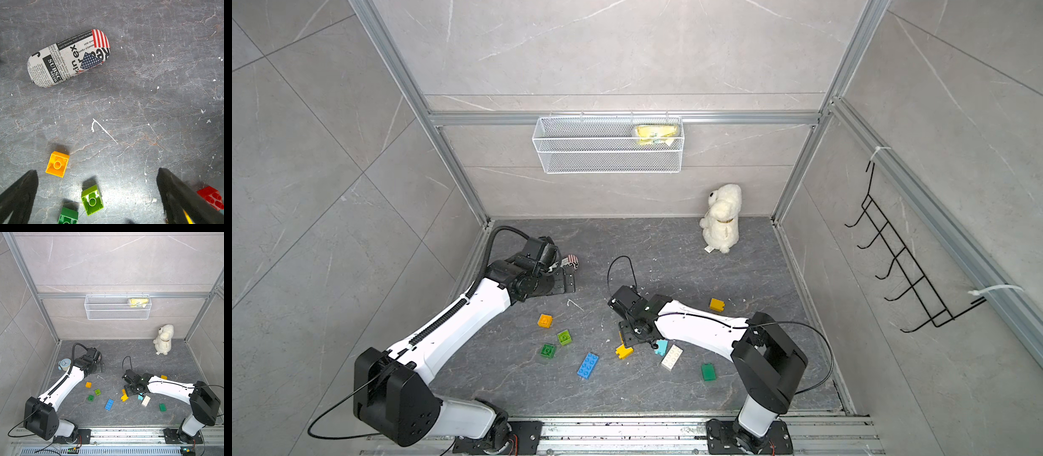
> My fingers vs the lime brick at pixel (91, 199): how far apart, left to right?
Estimate: 1.0 centimeters left.
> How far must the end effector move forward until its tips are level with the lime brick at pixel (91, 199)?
6.7 centimeters.
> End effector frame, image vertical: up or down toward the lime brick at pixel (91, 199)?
I'd say down.
